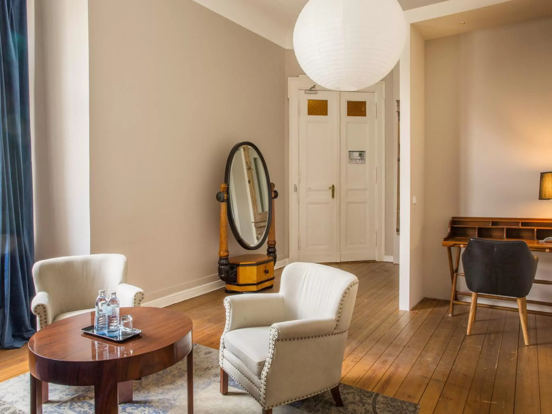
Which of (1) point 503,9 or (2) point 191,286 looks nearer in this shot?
(1) point 503,9

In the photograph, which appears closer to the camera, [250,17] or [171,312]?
[171,312]

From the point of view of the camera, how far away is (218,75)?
180 inches

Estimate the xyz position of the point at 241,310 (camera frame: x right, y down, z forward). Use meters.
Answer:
(-0.18, 0.55, 2.32)

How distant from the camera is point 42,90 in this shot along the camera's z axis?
11.6ft

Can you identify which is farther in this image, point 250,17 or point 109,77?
point 250,17

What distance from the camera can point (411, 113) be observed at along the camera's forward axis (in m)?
3.91

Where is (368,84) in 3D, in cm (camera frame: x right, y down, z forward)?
(46, -61, 216)

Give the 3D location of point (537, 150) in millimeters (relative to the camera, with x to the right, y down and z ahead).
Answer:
(2294, -499, 3869)

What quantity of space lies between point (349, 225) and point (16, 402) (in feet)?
15.3

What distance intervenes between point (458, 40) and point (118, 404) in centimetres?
413

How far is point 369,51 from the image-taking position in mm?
1979

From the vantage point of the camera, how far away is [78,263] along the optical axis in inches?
109

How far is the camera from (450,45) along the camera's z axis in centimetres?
421

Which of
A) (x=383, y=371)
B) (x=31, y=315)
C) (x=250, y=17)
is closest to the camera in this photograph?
(x=383, y=371)

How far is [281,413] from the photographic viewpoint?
217 centimetres

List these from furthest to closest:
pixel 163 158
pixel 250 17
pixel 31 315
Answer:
1. pixel 250 17
2. pixel 163 158
3. pixel 31 315

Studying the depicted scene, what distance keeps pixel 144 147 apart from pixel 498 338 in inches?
126

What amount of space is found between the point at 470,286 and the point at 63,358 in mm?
2818

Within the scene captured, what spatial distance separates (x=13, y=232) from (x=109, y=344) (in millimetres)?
1774

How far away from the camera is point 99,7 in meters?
3.37

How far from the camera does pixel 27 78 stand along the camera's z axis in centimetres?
327

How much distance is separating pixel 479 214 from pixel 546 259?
25.7 inches
